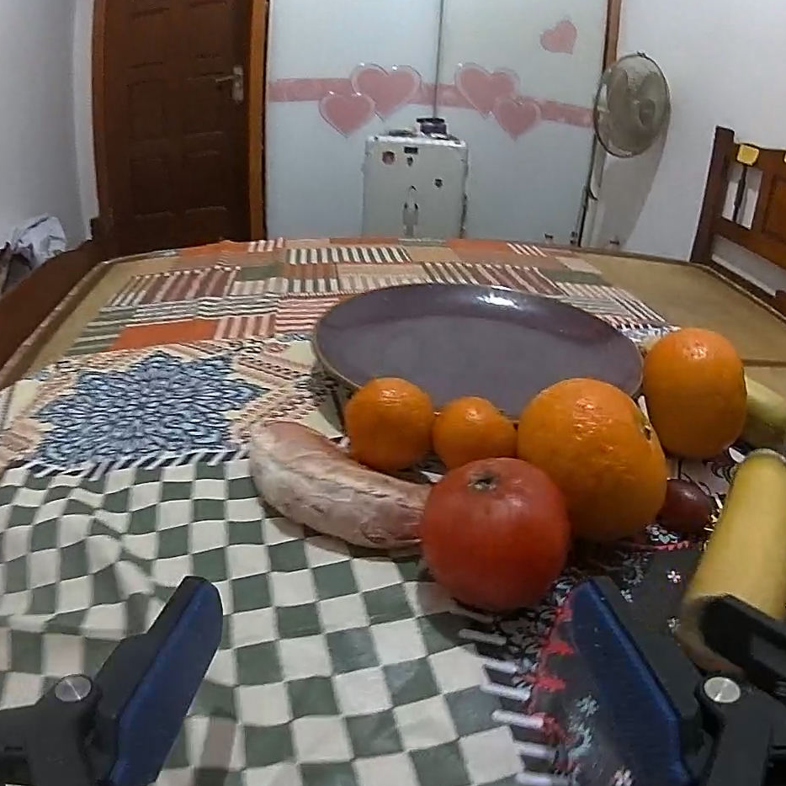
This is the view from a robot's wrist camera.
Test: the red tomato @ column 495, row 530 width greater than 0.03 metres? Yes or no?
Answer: Yes
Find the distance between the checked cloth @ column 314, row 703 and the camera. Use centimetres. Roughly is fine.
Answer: Roughly 13 centimetres
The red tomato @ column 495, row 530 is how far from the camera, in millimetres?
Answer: Roughly 143 millimetres
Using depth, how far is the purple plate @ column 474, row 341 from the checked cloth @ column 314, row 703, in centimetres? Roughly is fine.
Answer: Roughly 25 centimetres
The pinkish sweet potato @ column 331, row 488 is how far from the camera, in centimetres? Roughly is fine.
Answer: Roughly 18 centimetres
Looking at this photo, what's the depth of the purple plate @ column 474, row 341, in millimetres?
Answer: Roughly 324 millimetres
